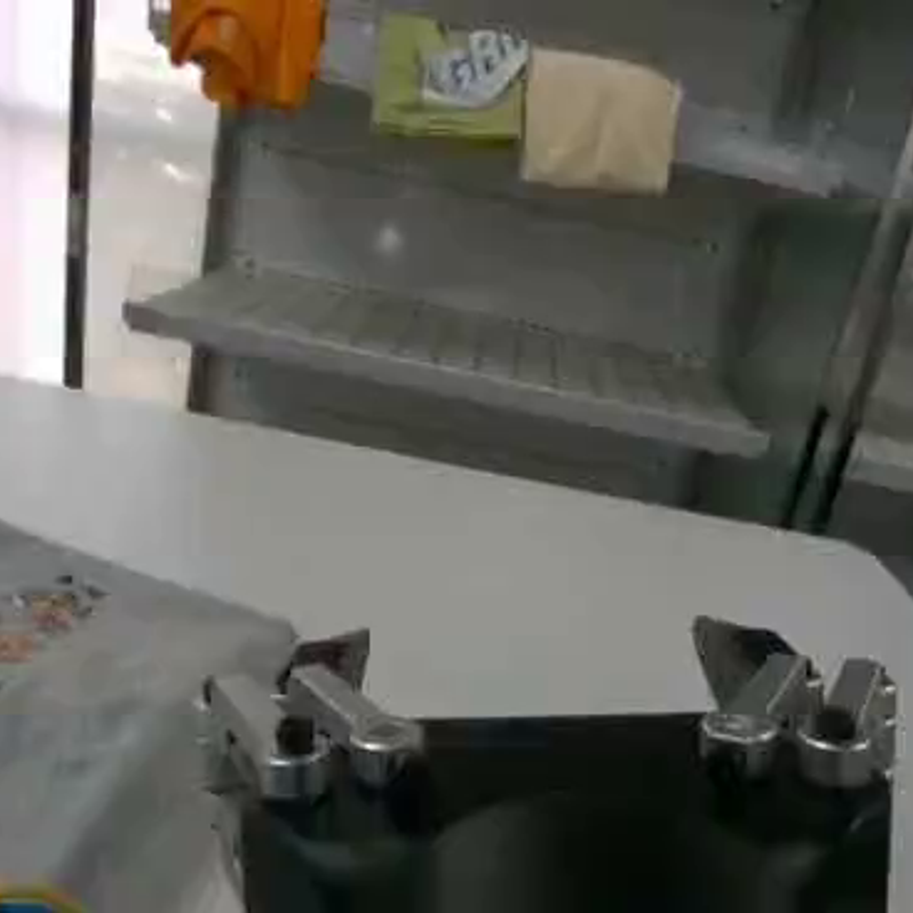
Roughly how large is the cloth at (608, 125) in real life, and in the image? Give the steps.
True size ≈ 18.7 cm
Edges: (525, 114), (673, 135)
Size in the image = √((673 − 525)² + (135 − 114)²) = 149 px
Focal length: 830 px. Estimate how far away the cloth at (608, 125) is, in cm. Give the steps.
Distance from the camera = focal length × true size / size in the image = 830 × 18.7 / 149 = 104.2 cm
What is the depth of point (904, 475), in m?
1.17
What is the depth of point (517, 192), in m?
1.40
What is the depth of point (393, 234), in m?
1.43
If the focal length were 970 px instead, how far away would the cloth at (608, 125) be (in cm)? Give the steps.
Distance from the camera = focal length × true size / size in the image = 970 × 18.7 / 149 = 121.7 cm
